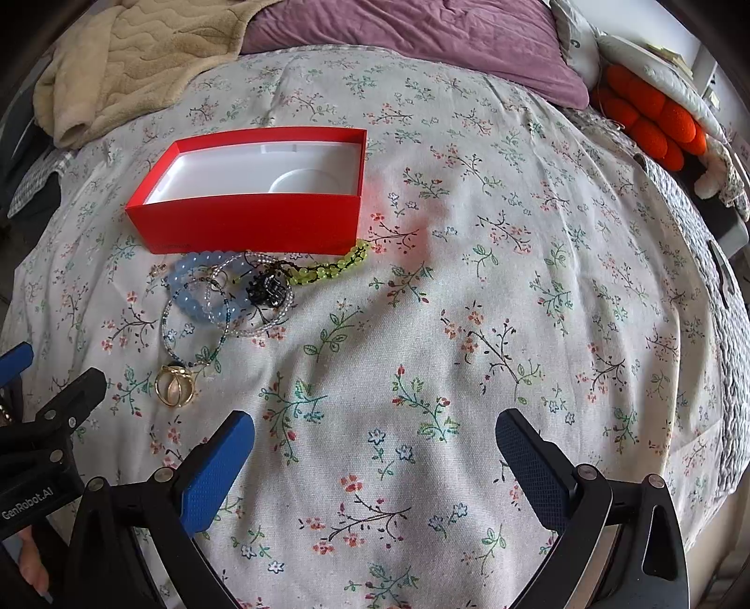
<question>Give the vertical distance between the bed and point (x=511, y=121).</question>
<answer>Roughly 0.026 m.</answer>
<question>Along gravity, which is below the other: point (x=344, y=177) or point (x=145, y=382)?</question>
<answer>Point (x=145, y=382).</answer>
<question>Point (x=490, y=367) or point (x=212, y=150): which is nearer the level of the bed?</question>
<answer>Point (x=490, y=367).</answer>
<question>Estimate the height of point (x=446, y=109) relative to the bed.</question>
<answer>Roughly 0.019 m.</answer>
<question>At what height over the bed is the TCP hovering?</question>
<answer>Roughly 0.034 m.</answer>
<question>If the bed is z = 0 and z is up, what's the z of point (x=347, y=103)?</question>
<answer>Roughly 0.019 m.</answer>
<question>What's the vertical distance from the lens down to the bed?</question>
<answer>Roughly 0.167 m.</answer>
